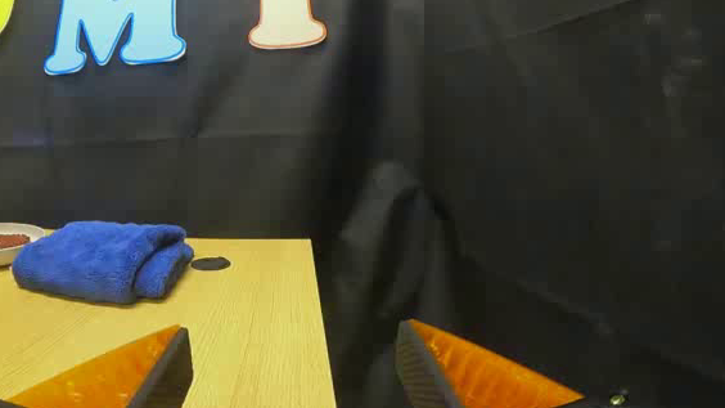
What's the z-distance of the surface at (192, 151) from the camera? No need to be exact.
0.62 m
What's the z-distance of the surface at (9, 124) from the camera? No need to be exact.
0.53 m
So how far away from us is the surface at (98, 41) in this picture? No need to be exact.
0.54 m
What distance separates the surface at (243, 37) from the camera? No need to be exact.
0.59 m
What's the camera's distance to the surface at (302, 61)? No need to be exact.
0.61 m
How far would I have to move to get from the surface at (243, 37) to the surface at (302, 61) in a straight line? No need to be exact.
0.10 m
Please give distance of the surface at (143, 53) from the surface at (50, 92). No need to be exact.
0.19 m
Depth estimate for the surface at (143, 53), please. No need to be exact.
0.56 m
